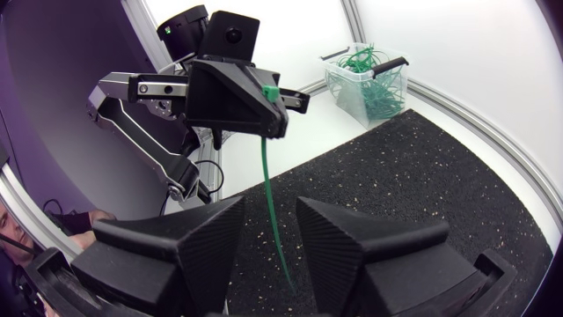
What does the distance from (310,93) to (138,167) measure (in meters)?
1.717

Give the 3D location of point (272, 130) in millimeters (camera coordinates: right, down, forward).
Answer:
(-1, -10, 117)

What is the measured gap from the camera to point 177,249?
0.048 m

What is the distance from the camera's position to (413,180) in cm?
31.8

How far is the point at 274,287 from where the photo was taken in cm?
27.8

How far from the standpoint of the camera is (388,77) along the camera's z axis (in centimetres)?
40.3

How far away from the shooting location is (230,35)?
169mm

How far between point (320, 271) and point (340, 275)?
0.028 m

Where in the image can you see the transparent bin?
(365, 84)

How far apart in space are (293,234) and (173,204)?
437 millimetres

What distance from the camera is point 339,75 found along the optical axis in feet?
1.534

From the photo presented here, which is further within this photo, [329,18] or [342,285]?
[329,18]

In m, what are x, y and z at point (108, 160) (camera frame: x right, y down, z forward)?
(-1.371, 0.100, 1.248)

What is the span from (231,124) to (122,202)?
1676mm

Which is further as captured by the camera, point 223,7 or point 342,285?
point 223,7

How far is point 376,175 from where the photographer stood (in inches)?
14.51

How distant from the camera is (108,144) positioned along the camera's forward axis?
1.304m

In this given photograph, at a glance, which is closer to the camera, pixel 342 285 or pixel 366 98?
pixel 342 285
